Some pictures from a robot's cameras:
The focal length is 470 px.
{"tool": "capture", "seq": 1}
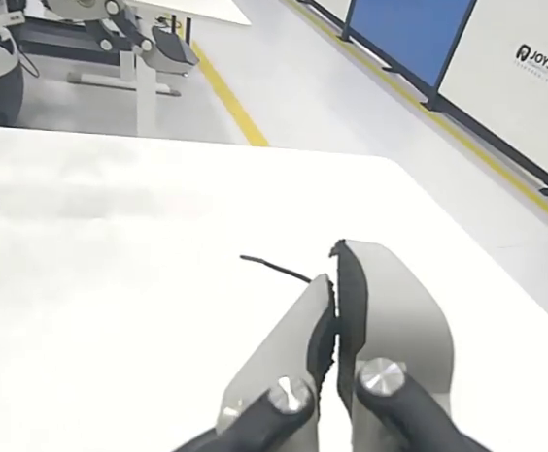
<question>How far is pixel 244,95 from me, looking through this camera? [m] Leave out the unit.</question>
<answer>2.42</answer>
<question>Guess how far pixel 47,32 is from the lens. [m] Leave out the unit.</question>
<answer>2.32</answer>
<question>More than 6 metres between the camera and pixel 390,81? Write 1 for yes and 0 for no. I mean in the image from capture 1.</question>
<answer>0</answer>
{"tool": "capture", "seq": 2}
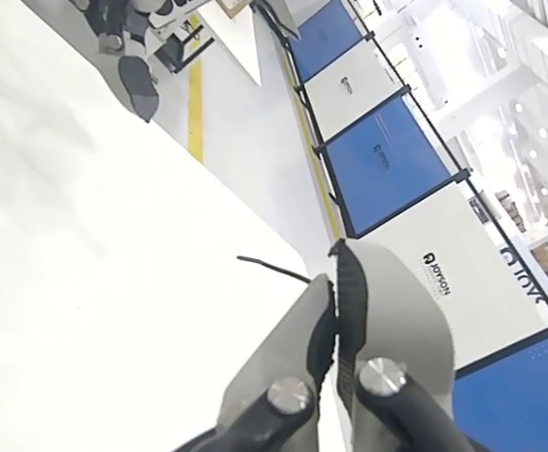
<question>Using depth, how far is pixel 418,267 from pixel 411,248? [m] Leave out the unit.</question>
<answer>0.17</answer>
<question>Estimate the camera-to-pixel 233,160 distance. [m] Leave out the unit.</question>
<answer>2.48</answer>
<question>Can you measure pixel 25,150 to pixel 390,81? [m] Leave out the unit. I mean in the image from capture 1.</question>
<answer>3.04</answer>
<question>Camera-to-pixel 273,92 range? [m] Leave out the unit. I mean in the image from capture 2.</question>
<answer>4.00</answer>
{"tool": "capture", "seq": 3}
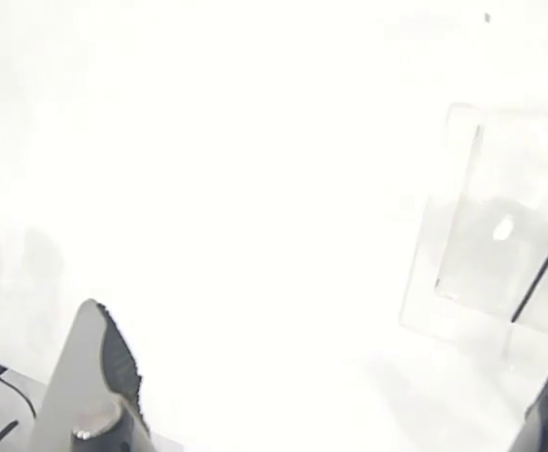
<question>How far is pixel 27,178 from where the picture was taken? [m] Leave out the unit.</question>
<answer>0.42</answer>
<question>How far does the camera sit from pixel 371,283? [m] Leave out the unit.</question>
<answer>0.23</answer>
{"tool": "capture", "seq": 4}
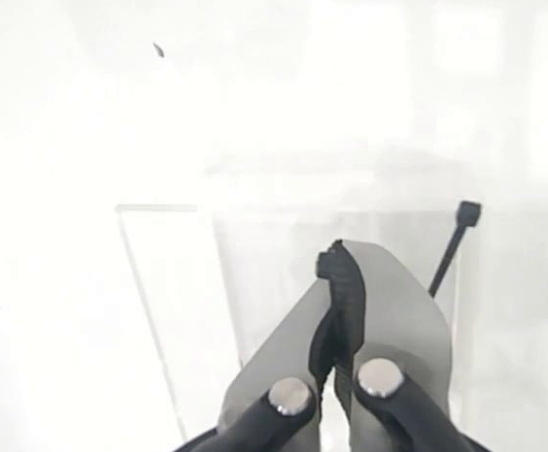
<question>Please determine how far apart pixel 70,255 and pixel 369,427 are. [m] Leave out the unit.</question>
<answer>0.16</answer>
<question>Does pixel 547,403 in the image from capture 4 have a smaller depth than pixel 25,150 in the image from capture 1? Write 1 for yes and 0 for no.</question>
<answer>1</answer>
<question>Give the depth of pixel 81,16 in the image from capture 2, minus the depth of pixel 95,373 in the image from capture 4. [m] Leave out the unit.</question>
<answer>1.85</answer>
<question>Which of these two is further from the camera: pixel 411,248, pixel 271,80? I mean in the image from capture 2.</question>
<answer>pixel 271,80</answer>
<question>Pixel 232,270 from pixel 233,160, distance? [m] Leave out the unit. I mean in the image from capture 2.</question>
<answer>1.96</answer>
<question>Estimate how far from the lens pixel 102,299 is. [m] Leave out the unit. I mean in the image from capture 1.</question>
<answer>0.38</answer>
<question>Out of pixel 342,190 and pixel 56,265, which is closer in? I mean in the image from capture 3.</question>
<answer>pixel 342,190</answer>
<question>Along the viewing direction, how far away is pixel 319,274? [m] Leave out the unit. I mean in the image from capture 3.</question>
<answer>0.25</answer>
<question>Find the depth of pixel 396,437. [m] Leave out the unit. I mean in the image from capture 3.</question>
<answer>0.23</answer>
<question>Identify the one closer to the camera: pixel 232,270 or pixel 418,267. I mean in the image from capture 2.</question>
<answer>pixel 232,270</answer>
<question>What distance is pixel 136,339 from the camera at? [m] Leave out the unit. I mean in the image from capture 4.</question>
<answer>0.20</answer>
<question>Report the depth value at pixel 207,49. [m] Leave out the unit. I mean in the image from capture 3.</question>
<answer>0.28</answer>
